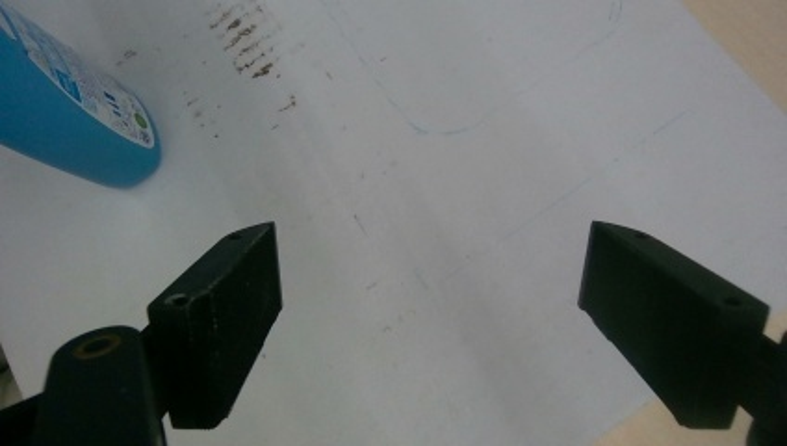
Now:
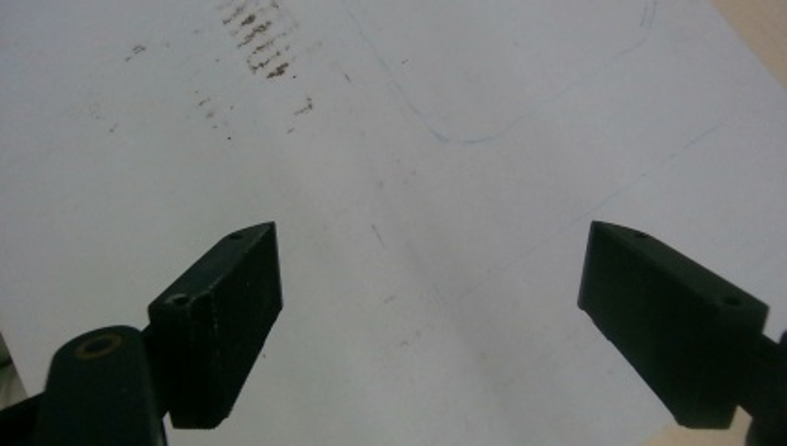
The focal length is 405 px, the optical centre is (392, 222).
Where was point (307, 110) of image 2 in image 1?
[290, 107]
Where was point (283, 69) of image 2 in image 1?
[267, 69]
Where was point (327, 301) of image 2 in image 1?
[312, 290]
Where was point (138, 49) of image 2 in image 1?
[129, 54]
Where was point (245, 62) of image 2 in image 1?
[232, 63]
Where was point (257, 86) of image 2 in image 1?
[242, 86]
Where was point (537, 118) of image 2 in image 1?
[512, 108]
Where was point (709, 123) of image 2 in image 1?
[678, 109]
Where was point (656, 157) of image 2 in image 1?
[628, 142]
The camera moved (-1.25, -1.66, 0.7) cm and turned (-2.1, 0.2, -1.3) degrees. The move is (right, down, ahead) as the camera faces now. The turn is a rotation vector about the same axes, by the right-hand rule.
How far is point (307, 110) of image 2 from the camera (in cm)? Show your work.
Same point in image 1: (290, 107)
Lens distortion: small
Without the rotation = (290, 107) rotated by (2.1, -0.2, 1.3) degrees = (290, 88)
Parallax in y = 88 - 110 = -22 px
Pixels from centre = 88 - 222 = -134 px
Depth = (focal length × move down - pixels from centre × move ahead) / parallax = (405 × (-1.66) - (-134) × 0.7) / (-22) = (-672.3 - (-93.8)) / (-22) = -578.5 / (-22) = 26.3 cm
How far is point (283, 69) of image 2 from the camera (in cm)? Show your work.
Same point in image 1: (267, 69)
Lens distortion: small
Without the rotation = (267, 69) rotated by (2.1, -0.2, 1.3) degrees = (267, 49)
Parallax in y = 49 - 69 = -20 px
Pixels from centre = 49 - 222 = -173 px
Depth = (focal length × move down - pixels from centre × move ahead) / parallax = (405 × (-1.66) - (-173) × 0.7) / (-20) = (-672.3 - (-121.1)) / (-20) = -551.2 / (-20) = 27.6 cm
